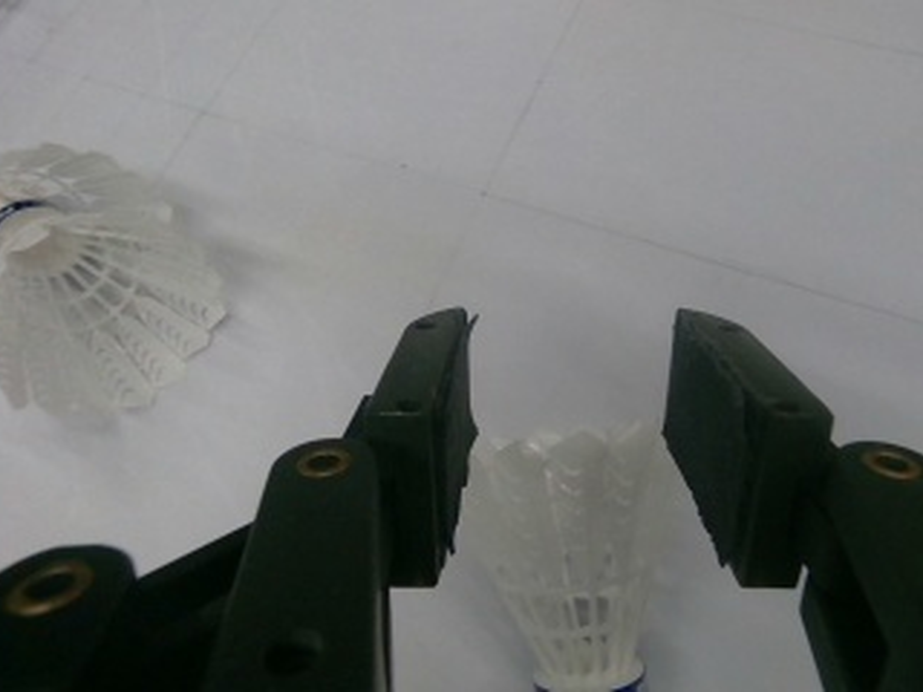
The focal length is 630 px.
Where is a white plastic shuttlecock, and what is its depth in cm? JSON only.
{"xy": [111, 341], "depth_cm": 20.4}
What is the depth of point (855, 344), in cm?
18.2
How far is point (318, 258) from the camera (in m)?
0.211
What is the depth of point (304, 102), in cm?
23.8
